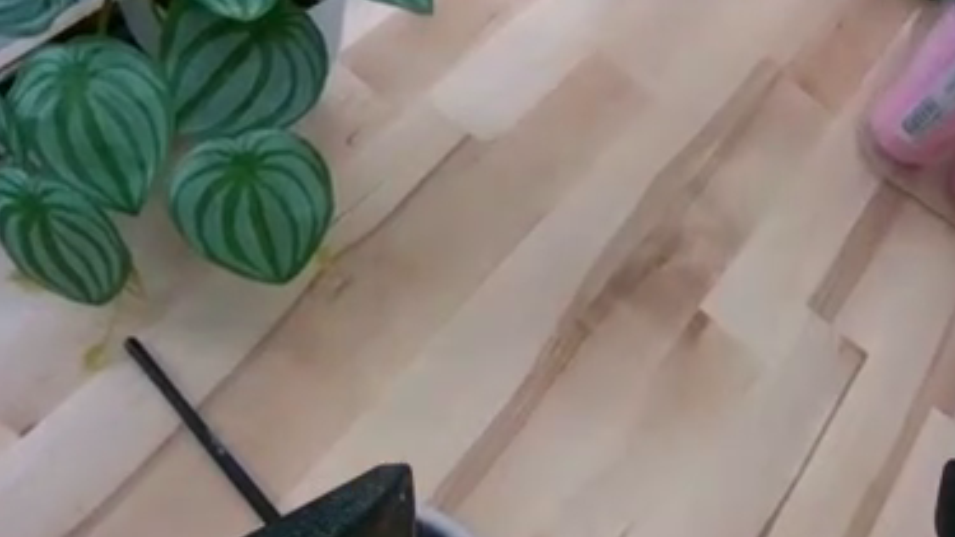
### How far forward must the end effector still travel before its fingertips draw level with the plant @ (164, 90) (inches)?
8.0 in.

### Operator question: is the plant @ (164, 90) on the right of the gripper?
No.

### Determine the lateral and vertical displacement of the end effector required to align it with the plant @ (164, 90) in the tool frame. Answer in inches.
6.5 in left, then 1.7 in up.

